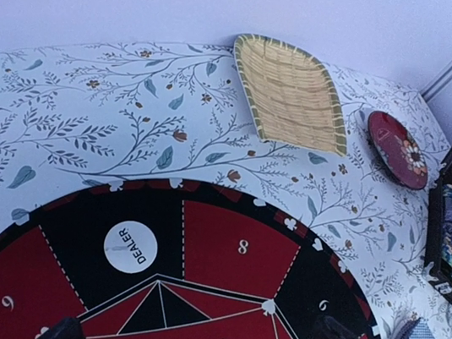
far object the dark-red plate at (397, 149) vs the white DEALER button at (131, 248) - the dark-red plate
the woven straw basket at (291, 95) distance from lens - 39.2 centimetres
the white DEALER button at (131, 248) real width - 4.8 centimetres
